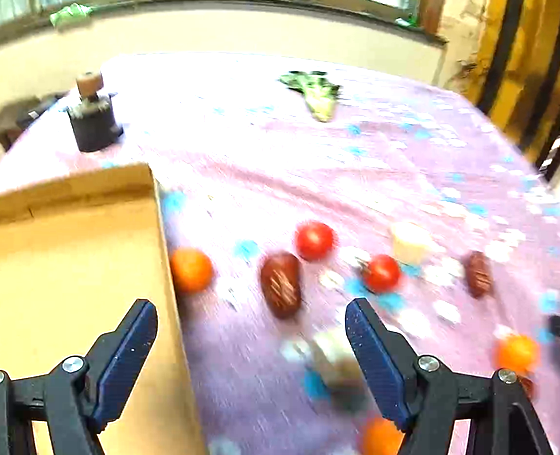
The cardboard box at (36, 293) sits 17 cm from the camera.
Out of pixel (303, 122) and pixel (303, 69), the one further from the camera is pixel (303, 69).
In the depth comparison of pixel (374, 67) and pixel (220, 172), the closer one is pixel (220, 172).
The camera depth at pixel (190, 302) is 20 cm.
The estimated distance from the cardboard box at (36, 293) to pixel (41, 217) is 8 cm.
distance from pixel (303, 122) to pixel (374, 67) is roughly 111 cm
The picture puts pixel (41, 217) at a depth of 22 cm.
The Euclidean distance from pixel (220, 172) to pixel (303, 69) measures 41 cm.
